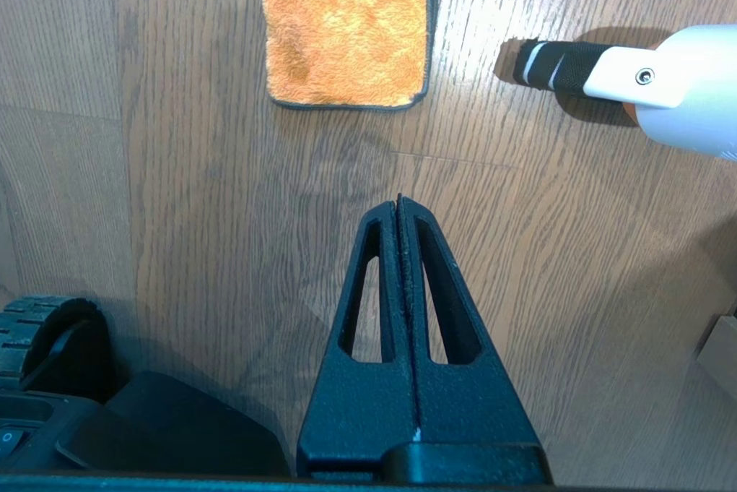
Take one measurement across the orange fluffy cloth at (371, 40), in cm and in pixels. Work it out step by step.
Actual size ≈ 13.8 cm
Endpoints: (267, 40), (430, 40)
Size in pixels = 430 - 267 = 163 px
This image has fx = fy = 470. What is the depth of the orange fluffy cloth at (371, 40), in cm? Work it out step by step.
Depth = focal length · actual size / size in pixels = 470 · 13.8 / 163 = 39.8 cm
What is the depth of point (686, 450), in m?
0.549
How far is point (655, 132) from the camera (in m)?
0.302
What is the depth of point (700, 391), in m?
0.518
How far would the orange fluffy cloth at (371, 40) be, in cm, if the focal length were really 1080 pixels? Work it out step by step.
Depth = focal length · actual size / size in pixels = 1080 · 13.8 / 163 = 91.4 cm
